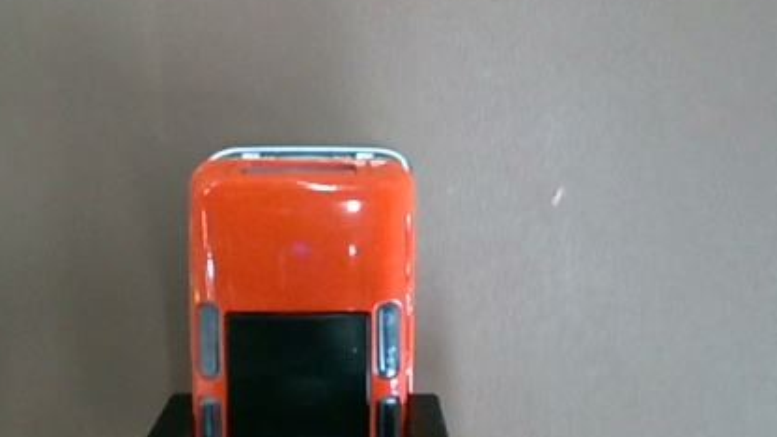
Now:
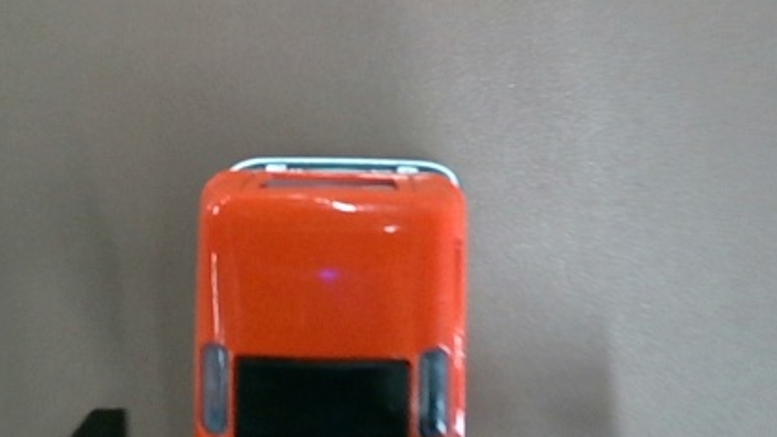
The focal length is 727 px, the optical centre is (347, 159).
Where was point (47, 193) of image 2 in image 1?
out of view
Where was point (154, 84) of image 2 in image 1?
out of view
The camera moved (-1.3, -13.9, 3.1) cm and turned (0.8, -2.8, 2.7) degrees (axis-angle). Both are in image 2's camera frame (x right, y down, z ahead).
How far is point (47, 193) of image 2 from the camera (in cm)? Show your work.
In image 1: out of view, so can't triangulate
Estimated depth ≈ 16.2 cm
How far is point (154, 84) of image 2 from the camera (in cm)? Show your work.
In image 1: out of view, so can't triangulate
Estimated depth ≈ 16.0 cm
